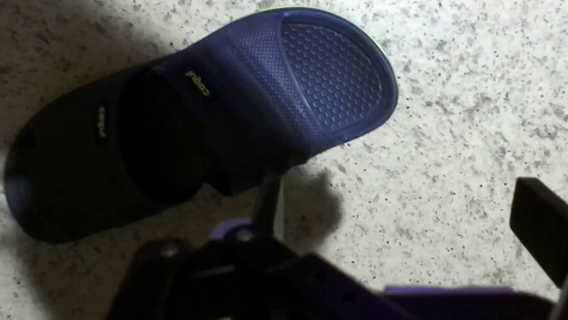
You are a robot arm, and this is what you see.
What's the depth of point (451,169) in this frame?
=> 37.8 cm.
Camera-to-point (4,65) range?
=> 34.8 cm.
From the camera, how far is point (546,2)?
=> 32.8 cm.
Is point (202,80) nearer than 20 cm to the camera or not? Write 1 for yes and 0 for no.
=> 0
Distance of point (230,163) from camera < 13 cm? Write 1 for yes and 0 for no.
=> 0
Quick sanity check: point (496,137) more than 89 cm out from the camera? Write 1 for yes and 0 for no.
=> 0
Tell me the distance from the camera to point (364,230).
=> 39.9 cm.
